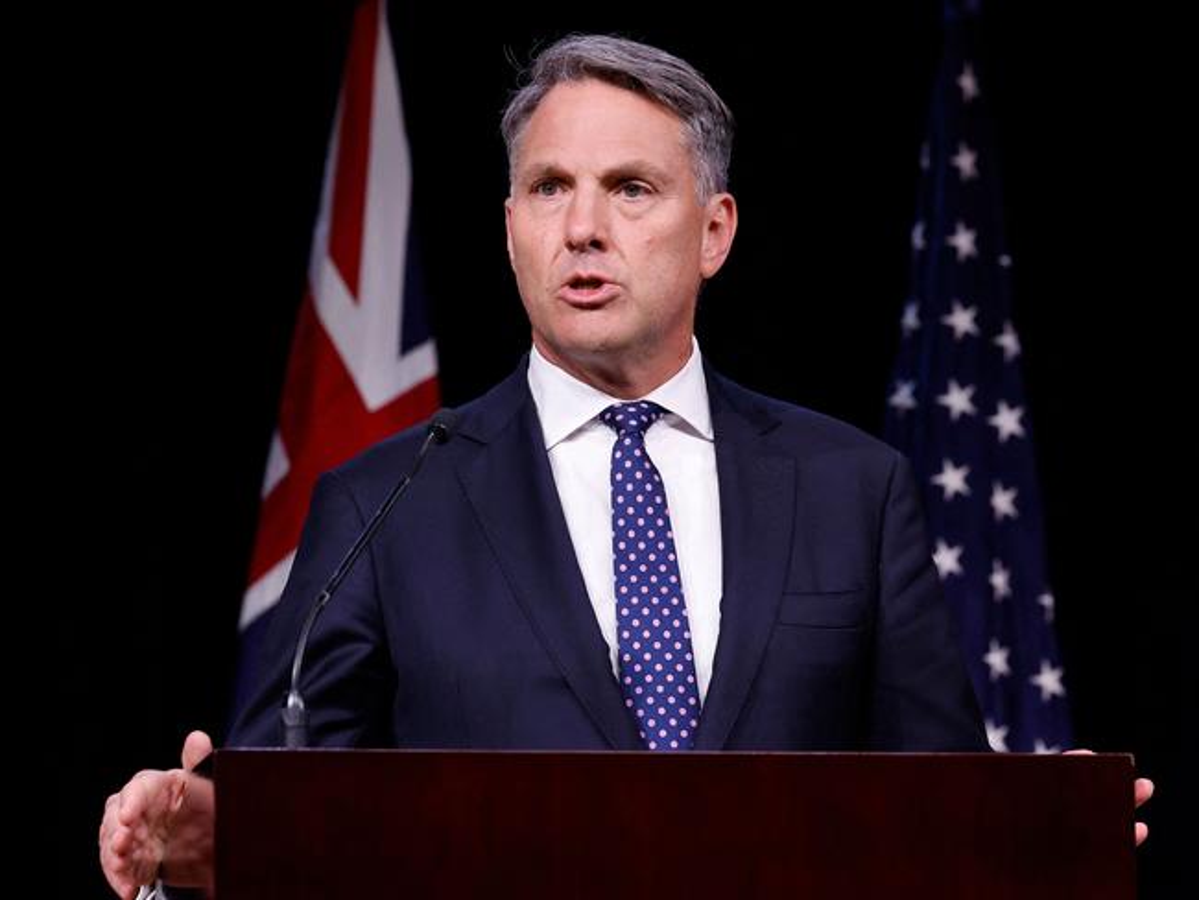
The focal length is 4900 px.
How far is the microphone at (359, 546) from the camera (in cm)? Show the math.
Edges: (441, 411), (284, 748)
Physical span across the view ≈ 24.1 cm
Apparent span = √((441 − 284)² + (748 − 411)²) = 372 px
Distance from the camera = focal length × physical span ÷ apparent span = 4900 × 24.1 ÷ 372 = 317.4 cm
